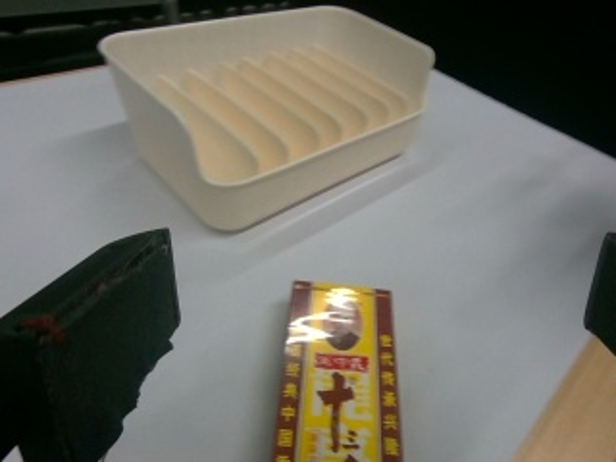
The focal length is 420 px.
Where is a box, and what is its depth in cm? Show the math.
Pixel: (337, 409)
Edges: (283, 371), (397, 371)
Apparent span = 397 - 283 = 114 px
Real span ≈ 5.7 cm
Depth = focal length × real span / apparent span = 420 × 5.7 / 114 = 21.0 cm
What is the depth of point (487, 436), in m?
0.220
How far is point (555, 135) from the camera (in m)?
0.484
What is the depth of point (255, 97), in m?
0.331
